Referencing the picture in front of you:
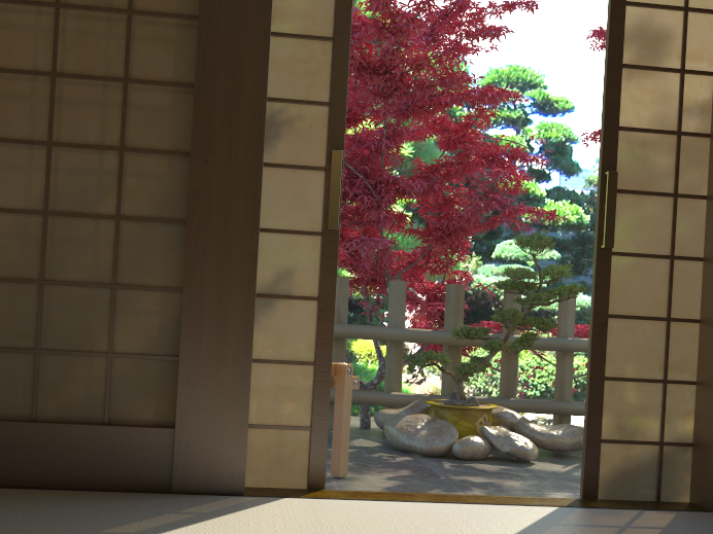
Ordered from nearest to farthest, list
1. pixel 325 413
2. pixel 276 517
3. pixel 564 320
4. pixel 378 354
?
pixel 276 517 < pixel 325 413 < pixel 564 320 < pixel 378 354

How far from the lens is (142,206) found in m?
3.32

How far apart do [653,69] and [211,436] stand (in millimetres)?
2257

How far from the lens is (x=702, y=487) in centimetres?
358

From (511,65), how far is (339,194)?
7.10m

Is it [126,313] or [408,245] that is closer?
[126,313]

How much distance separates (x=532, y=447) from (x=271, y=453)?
208 centimetres

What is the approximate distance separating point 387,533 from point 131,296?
4.17 ft

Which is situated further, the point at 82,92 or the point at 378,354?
the point at 378,354

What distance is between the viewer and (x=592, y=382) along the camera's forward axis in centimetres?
363

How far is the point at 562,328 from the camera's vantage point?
634 cm

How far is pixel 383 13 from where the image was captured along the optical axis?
19.3ft

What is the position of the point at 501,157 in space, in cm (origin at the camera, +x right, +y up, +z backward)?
(115, 87, -736)

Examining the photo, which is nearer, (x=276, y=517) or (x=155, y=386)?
(x=276, y=517)

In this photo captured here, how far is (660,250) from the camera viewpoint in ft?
12.2

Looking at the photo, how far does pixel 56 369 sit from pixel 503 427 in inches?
112

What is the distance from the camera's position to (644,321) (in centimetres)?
369

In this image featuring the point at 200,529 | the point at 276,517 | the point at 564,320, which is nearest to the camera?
the point at 200,529

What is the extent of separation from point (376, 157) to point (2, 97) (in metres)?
3.58

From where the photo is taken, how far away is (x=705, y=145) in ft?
12.3

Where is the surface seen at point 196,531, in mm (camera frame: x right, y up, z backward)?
(-474, -784, -2659)

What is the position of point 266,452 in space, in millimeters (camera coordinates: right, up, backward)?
(-345, -709, -3454)

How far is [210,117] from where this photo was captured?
3.28 meters
